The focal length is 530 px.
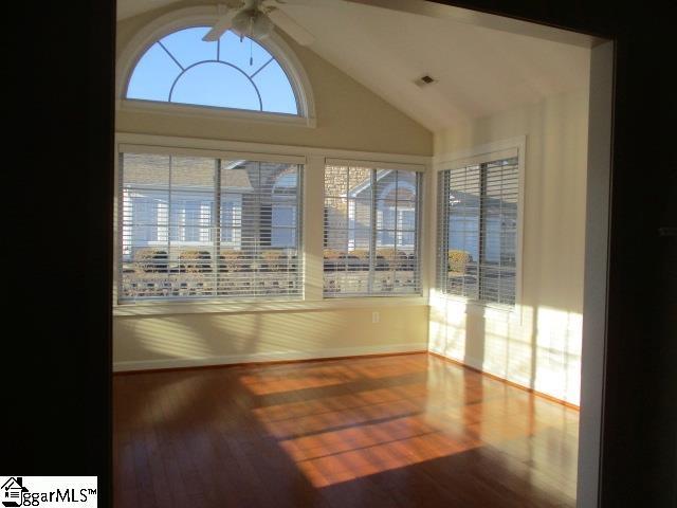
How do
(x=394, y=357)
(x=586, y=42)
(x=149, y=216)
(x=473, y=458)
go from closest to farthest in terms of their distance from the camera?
(x=586, y=42) → (x=473, y=458) → (x=149, y=216) → (x=394, y=357)

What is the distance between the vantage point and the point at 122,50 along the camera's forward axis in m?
4.73

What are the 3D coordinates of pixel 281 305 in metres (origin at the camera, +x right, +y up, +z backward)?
(-0.57, -0.52, -5.38)

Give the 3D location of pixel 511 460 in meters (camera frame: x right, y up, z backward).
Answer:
(1.01, -1.21, -3.11)

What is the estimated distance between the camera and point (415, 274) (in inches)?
238

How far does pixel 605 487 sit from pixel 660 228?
108cm

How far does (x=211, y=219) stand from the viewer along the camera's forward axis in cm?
514

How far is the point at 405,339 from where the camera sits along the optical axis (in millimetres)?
5949

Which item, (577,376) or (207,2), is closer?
(577,376)

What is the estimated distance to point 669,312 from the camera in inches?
88.7

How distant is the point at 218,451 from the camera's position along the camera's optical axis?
3.17 m

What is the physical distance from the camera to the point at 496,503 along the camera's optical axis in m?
2.60

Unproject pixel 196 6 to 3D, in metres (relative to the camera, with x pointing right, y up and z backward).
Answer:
(-1.31, 2.27, -4.89)

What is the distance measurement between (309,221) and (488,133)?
1950 millimetres

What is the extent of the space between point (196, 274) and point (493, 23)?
12.6ft

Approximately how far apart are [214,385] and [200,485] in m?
1.86

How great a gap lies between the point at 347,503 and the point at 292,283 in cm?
309

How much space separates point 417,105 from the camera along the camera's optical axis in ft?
18.2

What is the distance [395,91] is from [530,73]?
1537 mm

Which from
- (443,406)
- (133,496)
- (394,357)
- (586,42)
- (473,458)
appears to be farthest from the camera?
(394,357)

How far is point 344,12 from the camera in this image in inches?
172

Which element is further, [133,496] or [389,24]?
[389,24]

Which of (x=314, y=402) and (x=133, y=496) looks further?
(x=314, y=402)
